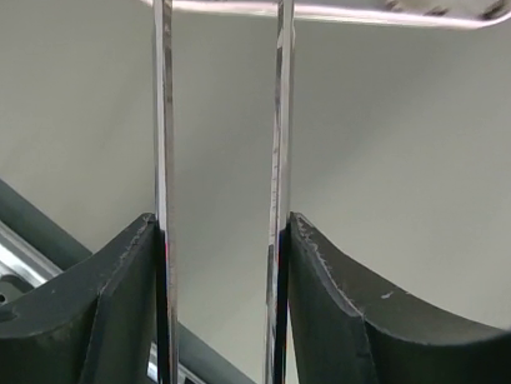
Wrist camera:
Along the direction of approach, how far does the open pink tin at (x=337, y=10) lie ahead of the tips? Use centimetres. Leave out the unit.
11.4
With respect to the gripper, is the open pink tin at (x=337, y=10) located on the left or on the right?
right
